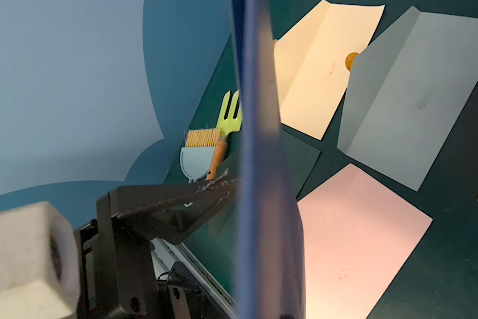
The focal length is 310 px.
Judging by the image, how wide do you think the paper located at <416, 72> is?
Approximately 14.3 cm

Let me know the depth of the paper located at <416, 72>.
Approximately 42.8 cm

